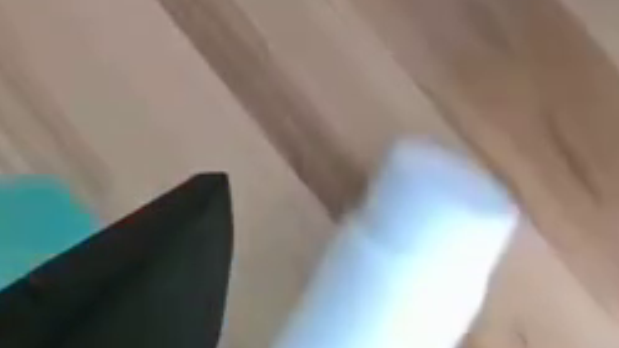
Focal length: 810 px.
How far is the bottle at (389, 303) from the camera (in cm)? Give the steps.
True size ≈ 3.9 cm
Edges: (322, 263), (458, 345)
Size in the image = sqrt((458 - 322)^2 + (345 - 263)^2) = 159 px
Distance from the camera = focal length * true size / size in the image = 810 * 3.9 / 159 = 19.9 cm
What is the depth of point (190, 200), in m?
0.095
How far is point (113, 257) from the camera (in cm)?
7.8
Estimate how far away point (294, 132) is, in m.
0.231
